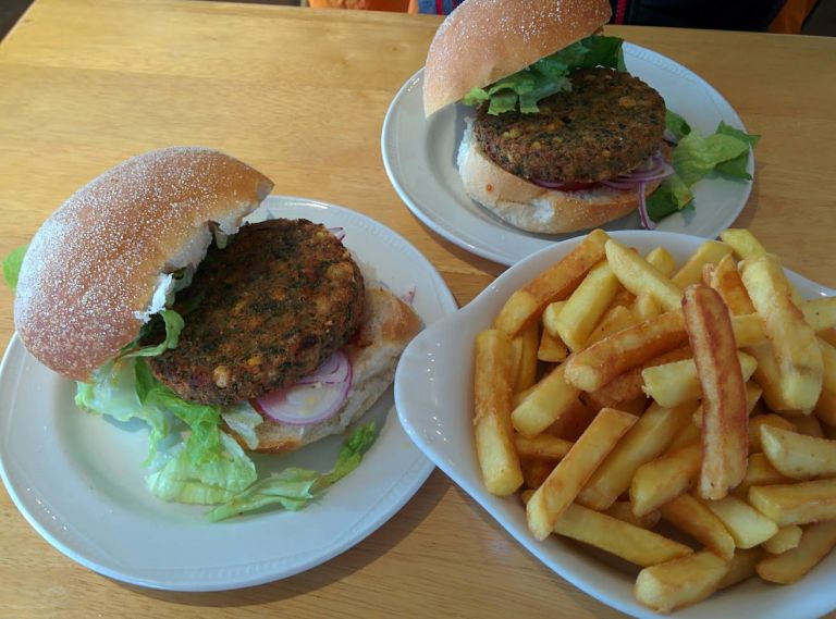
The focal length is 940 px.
longest dimension the shredded lettuce seen at x=298, y=480
Round it. Reply in plain English. The physical length of the shredded lettuce seen at x=298, y=480 comes to roughly 8 cm.
How wide is the veggie burger patty seen at x=262, y=313 from the gripper's point of view? Round it. Reply in plain English. The veggie burger patty seen at x=262, y=313 is approximately 10 cm in width.
The burger on white plate seen at x=210, y=326: how wide? Round it. Reply in plain English. The burger on white plate seen at x=210, y=326 has a width of 14 cm.
Seen from the camera, which is farther off, the french fry seen at x=717, y=391 or the shredded lettuce seen at x=298, y=480? Reply in plain English. Between the french fry seen at x=717, y=391 and the shredded lettuce seen at x=298, y=480, the more distant from the lens is the shredded lettuce.
Quick one: is the french fry seen at x=717, y=391 under 4 cm wide? yes
Figure out the length of the french fry seen at x=717, y=391. Round it. Reply in plain English. In the real world, the longest dimension of the french fry seen at x=717, y=391 is about 8 cm.
What is the maximum extent of the sesame-free bun seen at x=123, y=251? Round it. Reply in plain English. The longest side of the sesame-free bun seen at x=123, y=251 is approximately 12 cm.
